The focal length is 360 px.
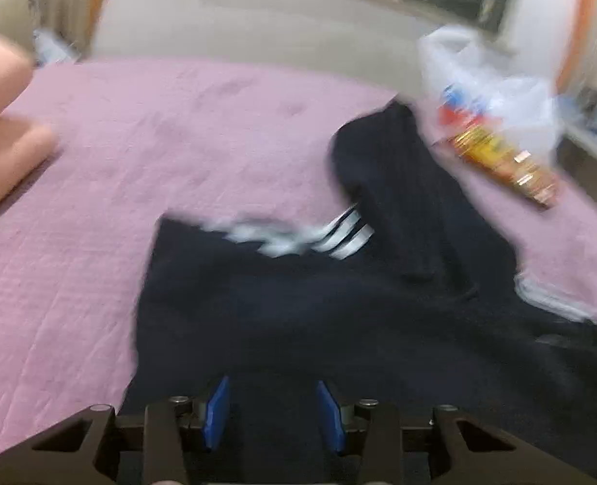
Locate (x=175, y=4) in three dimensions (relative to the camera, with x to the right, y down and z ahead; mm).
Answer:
(-563, -1190, 1410)

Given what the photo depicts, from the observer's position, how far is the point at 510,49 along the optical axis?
1.550m

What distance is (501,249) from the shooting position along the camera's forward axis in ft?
1.131

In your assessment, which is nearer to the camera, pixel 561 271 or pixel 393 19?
pixel 561 271

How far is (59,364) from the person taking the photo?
185mm

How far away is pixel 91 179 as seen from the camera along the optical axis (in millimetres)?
361

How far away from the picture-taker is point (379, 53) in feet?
5.298

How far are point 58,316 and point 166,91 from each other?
1.942 feet

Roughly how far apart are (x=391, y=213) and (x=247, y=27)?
158.0 centimetres

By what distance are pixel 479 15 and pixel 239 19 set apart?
1.278 metres

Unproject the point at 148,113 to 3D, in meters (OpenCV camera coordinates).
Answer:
(-0.247, -0.225, 0.547)

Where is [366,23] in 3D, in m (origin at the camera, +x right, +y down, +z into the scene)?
(0.344, -1.096, 1.537)

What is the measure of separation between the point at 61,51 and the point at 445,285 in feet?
6.088

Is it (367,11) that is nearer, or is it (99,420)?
(99,420)

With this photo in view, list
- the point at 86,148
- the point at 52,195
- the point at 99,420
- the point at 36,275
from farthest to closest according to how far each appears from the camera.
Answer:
the point at 86,148 → the point at 52,195 → the point at 36,275 → the point at 99,420

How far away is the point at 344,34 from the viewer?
61.51 inches

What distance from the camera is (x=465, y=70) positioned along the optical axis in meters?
0.833

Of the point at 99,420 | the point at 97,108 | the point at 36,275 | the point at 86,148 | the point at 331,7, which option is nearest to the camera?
the point at 99,420

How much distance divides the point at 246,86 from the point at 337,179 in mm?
509

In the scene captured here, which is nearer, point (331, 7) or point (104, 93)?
point (104, 93)

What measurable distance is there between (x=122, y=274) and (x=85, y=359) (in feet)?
0.263

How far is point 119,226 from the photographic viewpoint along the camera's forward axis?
302mm

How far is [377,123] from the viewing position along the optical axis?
474mm
